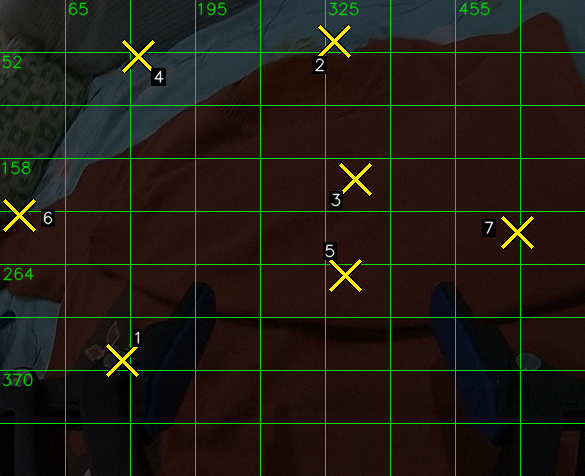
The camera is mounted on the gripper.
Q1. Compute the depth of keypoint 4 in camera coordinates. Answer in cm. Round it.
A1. ~55cm.

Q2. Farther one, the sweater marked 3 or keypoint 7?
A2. The sweater marked 3.

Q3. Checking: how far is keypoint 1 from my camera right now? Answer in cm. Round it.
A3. ~8cm.

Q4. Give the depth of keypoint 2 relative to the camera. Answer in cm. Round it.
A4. ~34cm.

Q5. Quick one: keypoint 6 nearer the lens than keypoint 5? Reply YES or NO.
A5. NO.

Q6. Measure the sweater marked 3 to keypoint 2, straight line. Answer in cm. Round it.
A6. ~19cm.

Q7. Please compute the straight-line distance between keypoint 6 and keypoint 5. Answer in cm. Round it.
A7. ~64cm.

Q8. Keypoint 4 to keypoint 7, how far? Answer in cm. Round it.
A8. ~64cm.

